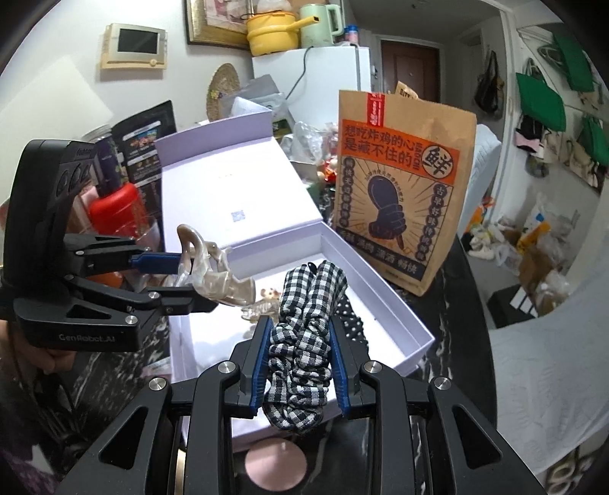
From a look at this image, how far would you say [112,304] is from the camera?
0.325 feet

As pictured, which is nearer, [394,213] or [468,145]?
[468,145]

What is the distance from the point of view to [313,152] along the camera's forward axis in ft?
1.486

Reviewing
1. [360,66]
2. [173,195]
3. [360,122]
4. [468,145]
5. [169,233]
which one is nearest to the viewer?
[468,145]

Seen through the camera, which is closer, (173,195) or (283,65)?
(173,195)

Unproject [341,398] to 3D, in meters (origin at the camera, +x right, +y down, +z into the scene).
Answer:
(0.014, 0.048, 0.070)

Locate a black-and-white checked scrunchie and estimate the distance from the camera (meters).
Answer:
[305,328], 0.108 meters

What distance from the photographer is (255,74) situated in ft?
2.587

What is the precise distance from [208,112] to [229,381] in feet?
2.249

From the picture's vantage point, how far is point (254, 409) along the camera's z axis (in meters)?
0.064

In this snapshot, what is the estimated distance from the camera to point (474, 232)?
1431 millimetres

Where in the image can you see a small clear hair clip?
[263, 305]

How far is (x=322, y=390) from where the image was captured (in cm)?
9.0

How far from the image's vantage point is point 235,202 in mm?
326

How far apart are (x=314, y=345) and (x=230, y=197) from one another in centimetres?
28.7

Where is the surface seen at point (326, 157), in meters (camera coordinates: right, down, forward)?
(0.061, -0.234, 0.500)

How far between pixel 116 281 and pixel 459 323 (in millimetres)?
518

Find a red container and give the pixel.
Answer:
[114, 209]

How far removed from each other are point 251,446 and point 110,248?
205 millimetres

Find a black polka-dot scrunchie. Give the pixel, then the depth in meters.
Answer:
[352, 312], 0.242 meters

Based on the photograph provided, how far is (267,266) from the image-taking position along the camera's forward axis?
0.333m
